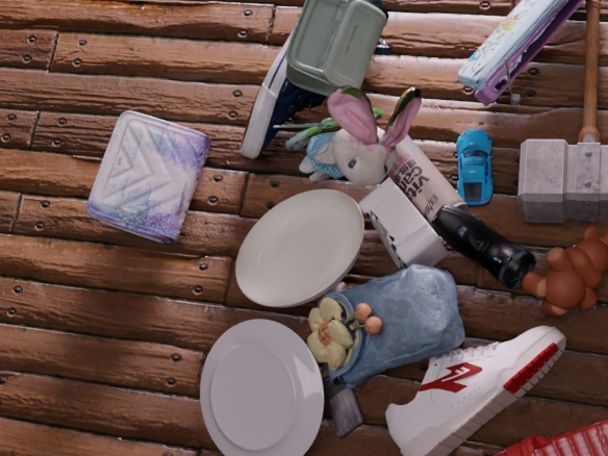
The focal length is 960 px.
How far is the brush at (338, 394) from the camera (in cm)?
120.6
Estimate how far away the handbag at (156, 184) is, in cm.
129.9
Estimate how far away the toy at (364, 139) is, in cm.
119.3
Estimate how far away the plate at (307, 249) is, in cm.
121.8
